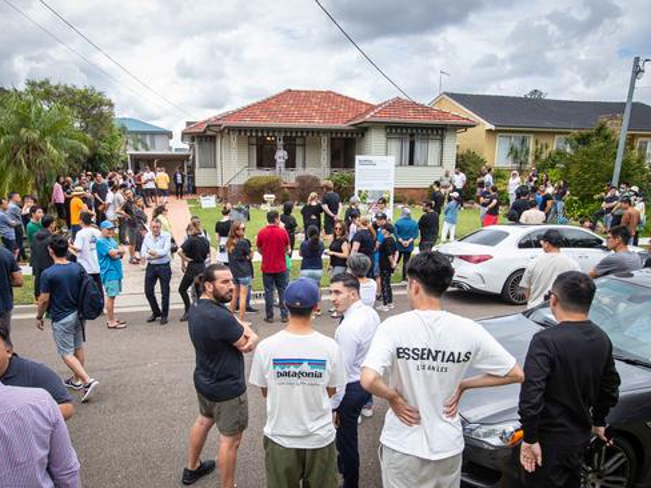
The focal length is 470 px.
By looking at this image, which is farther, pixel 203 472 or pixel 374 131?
pixel 374 131

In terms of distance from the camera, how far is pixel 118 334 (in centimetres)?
687

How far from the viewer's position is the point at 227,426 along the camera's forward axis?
3370 millimetres

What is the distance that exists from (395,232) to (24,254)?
8.81 meters

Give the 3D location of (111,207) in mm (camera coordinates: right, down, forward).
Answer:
(-5981, -1025, 12733)

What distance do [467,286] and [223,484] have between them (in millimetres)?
6506

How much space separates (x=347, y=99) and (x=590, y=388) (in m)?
25.9

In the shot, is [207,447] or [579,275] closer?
[579,275]

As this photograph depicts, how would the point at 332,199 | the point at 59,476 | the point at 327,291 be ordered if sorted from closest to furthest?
1. the point at 59,476
2. the point at 327,291
3. the point at 332,199

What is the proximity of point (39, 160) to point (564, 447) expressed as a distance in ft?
50.4

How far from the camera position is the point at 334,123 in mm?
23756

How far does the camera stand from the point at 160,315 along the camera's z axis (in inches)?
295

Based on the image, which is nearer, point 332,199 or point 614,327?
point 614,327

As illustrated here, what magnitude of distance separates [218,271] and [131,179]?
19.6 m

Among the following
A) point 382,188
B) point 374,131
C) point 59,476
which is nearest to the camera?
point 59,476

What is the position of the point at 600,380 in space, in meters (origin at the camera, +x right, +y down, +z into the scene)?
(1.58, 0.79, 2.86)

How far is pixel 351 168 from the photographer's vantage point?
2562 centimetres

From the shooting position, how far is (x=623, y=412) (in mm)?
3397

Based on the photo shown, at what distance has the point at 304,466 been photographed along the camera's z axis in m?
2.83

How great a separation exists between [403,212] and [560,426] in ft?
23.2

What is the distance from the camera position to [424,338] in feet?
8.09

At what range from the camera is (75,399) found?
491 cm

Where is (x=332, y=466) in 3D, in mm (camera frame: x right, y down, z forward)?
(39, 1343, 2869)
